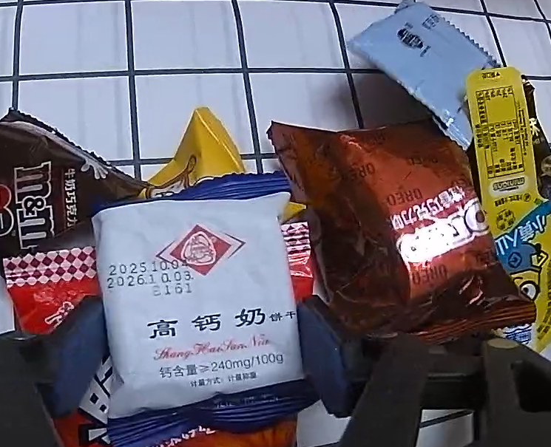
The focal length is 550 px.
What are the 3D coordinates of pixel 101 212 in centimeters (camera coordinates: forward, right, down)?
(15.5, -5.0, -0.3)

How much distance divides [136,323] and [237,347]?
0.027m

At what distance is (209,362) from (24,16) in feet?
0.533

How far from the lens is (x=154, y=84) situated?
211 mm

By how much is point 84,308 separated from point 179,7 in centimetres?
14.6

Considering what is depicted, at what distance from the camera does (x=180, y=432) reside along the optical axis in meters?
0.150

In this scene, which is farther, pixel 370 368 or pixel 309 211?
pixel 309 211

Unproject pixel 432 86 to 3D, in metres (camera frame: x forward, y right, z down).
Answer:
(0.202, 0.061, -0.051)

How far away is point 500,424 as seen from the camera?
71mm

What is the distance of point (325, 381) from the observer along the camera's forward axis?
0.119 m

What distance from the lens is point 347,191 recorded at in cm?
18.0

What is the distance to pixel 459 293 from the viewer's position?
0.168 metres

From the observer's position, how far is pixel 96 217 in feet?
0.513

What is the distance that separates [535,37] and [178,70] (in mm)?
203

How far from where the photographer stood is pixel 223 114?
0.708 feet

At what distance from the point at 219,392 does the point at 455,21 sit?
219 mm

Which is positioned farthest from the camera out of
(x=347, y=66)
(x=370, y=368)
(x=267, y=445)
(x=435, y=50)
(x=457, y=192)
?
(x=347, y=66)

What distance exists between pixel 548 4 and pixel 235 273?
0.883ft

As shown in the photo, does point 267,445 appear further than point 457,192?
No

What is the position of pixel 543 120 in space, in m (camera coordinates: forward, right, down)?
(0.263, 0.142, -0.051)

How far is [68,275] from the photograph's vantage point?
0.547 ft

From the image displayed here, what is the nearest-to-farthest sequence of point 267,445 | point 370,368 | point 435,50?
point 370,368, point 267,445, point 435,50

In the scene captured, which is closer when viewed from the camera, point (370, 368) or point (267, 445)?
point (370, 368)
